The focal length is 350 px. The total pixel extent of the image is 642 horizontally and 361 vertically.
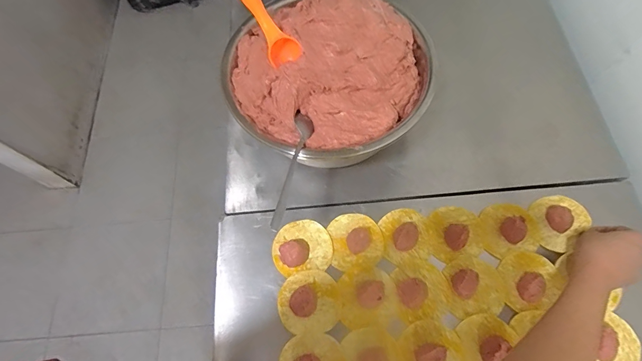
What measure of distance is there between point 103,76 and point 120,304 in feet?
3.408

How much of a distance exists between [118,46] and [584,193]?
1.955 meters

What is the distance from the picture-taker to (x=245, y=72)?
47.8cm

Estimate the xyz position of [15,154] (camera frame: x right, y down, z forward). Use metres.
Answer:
(-1.070, -0.090, 1.242)

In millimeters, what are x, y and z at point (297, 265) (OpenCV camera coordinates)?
(-33, 118, 490)

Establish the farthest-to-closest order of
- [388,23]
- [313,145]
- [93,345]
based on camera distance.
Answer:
[93,345] > [388,23] > [313,145]

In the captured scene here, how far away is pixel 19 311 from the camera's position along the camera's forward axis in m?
1.259

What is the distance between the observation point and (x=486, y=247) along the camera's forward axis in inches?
19.45

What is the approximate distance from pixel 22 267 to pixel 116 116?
0.689m

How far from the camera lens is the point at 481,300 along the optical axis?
0.466 meters

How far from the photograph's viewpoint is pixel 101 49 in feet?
5.693

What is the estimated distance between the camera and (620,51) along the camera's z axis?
0.569m

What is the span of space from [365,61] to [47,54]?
1.580 metres

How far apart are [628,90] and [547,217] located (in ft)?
0.947

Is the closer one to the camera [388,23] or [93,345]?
[388,23]

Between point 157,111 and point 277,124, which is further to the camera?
point 157,111

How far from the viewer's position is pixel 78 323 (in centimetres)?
125.4

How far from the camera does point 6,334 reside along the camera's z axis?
47.77 inches

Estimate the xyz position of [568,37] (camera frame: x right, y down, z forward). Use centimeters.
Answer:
(48.7, -28.1, 69.8)

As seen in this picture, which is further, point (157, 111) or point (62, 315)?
point (157, 111)

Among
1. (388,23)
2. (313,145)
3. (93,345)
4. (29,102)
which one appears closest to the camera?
(313,145)

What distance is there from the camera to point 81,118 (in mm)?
1510

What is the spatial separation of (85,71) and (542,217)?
5.727ft
